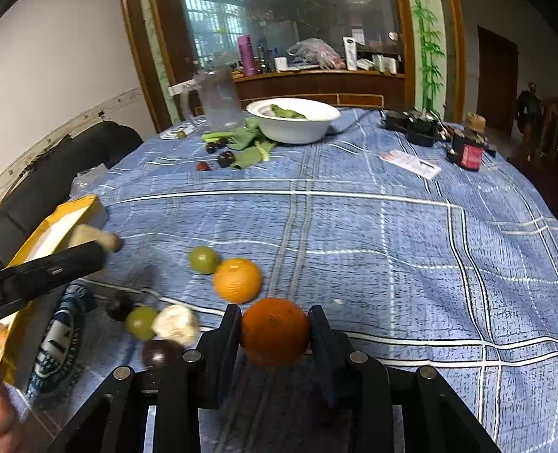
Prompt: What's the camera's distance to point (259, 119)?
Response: Its depth is about 35.3 centimeters.

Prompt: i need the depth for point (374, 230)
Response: Approximately 20.1 centimeters.

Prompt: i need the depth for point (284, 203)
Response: Estimated at 24.4 centimeters.

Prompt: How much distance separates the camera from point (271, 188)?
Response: Roughly 26.7 centimeters from the viewpoint.

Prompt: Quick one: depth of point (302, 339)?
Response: Looks like 10.2 centimeters.

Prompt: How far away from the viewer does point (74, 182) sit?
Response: 60.1 centimeters from the camera.

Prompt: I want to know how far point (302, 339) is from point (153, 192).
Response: Close to 30.2 centimeters.

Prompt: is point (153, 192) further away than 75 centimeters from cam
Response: no

